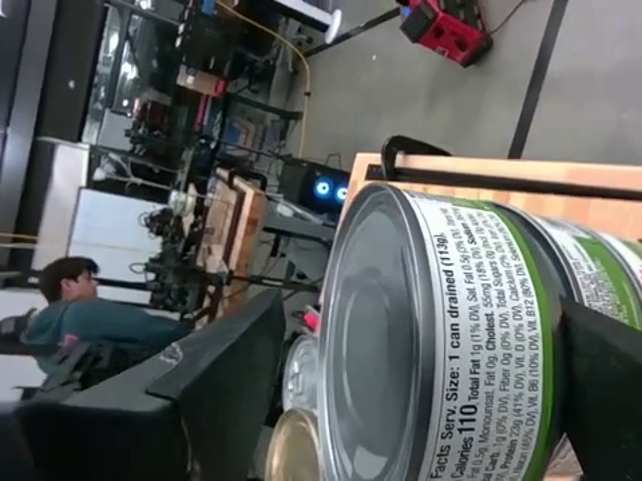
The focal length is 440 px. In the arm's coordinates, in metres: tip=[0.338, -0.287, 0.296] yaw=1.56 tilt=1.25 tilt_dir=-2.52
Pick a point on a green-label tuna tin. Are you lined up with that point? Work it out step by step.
Green-label tuna tin: pixel (438, 356)
Spot straight below the gripper: (418, 313)
Gap right in the picture ≈ 0.021 m
Gap up in the picture ≈ -0.017 m
Picture right, in the arm's axes = (cos(yaw), sin(yaw)) = (cos(1.56), sin(1.56)) = (0.011, 1.000)
Picture up, in the arm's axes = (-sin(yaw), cos(yaw)) = (-1.000, 0.011)
Move = gap right · picture right + gap up · picture up = 0.021 · (0.011, 1.000) + (-0.017) · (-1.000, 0.011) = (0.017, 0.021) m
New position = tip + move = (0.338, -0.287) + (0.017, 0.021) = (0.355, -0.266) m
Distance to move = √(0.017² + 0.021²) = 0.027 m
Lined up (within 0.02 m)? 0.027 ≥ 0.02, so no
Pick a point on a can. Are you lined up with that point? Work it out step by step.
Can: pixel (292, 453)
Spot straight below the gripper: (418, 313)
Gap right in the picture ≈ -0.197 m
Gap up in the picture ≈ -0.022 m
Picture right, in the arm's axes = (cos(yaw), sin(yaw)) = (cos(1.56), sin(1.56)) = (0.011, 1.000)
Picture up, in the arm's axes = (-sin(yaw), cos(yaw)) = (-1.000, 0.011)
Move = gap right · picture right + gap up · picture up = -0.197 · (0.011, 1.000) + (-0.022) · (-1.000, 0.011) = (0.020, -0.197) m
New position = tip + move = (0.338, -0.287) + (0.020, -0.197) = (0.358, -0.484) m
Distance to move = √(0.020² + (-0.197)²) = 0.198 m
Lined up (within 0.02 m)? 0.198 ≥ 0.02, so no
